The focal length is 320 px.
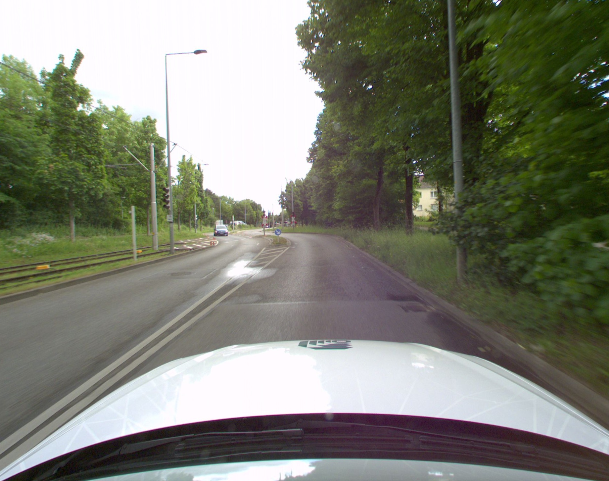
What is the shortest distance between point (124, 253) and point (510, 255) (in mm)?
21395

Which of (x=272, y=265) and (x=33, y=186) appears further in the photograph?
(x=33, y=186)

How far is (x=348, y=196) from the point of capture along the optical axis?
24711 millimetres

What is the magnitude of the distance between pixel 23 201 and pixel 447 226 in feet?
95.7

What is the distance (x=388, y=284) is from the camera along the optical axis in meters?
7.32

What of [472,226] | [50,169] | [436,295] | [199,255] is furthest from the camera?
[50,169]

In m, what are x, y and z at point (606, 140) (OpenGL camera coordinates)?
(3.76, 1.22, -3.73)

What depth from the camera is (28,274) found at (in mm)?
12546

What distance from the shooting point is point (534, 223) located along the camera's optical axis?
5274 mm

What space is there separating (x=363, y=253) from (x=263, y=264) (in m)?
4.10

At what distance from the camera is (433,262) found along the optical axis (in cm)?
811

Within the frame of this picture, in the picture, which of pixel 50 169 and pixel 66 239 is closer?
pixel 50 169

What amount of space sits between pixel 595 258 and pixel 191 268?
414 inches

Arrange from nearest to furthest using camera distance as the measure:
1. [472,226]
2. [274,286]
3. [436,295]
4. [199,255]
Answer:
[472,226], [436,295], [274,286], [199,255]

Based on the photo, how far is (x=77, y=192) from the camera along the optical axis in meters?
21.2

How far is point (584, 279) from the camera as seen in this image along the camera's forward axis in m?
3.44

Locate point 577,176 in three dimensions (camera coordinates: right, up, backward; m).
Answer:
(4.26, 0.98, -4.73)

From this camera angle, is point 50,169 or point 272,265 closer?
point 272,265

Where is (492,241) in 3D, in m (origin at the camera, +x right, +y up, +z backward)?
(3.27, -0.01, -5.42)

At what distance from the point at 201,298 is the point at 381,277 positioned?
427 cm

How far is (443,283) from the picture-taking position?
6.06 m

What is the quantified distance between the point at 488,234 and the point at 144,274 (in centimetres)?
938

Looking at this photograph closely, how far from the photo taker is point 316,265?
10612 mm
